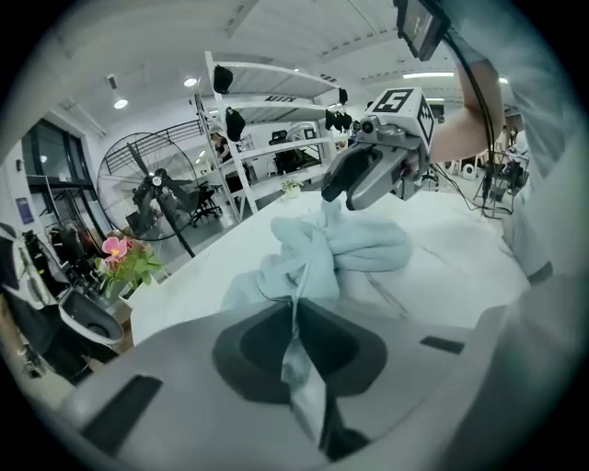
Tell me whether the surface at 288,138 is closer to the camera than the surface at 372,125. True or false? false
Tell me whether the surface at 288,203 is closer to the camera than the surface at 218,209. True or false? true
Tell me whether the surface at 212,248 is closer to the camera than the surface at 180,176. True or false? true
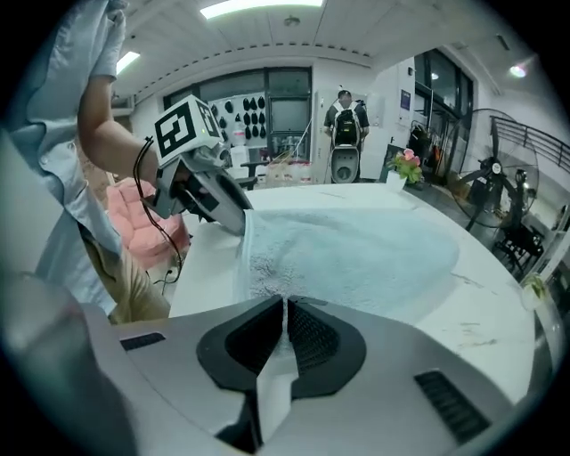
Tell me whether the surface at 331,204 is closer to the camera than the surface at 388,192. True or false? true
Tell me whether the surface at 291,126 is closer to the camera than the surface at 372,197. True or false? false
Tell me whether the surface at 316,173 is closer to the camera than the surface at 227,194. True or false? false
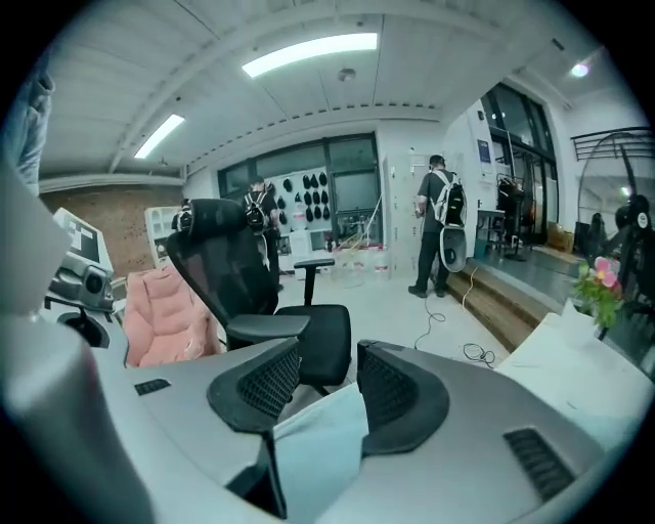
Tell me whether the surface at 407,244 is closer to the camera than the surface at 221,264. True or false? false
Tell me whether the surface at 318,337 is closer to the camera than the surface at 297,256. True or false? true
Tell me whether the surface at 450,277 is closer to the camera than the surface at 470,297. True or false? false
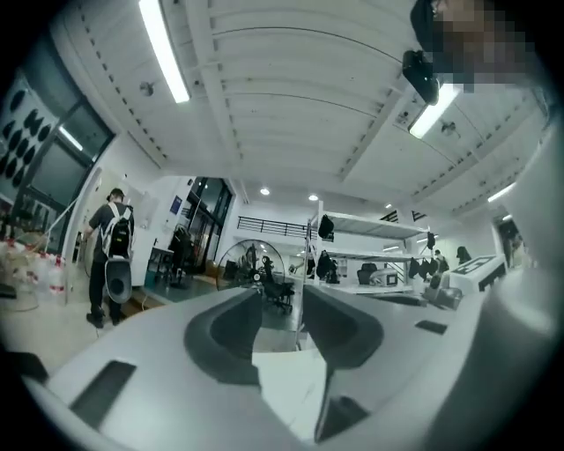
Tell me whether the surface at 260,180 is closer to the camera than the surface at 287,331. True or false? false
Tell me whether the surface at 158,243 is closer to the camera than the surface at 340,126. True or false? false
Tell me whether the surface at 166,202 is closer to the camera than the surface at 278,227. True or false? true
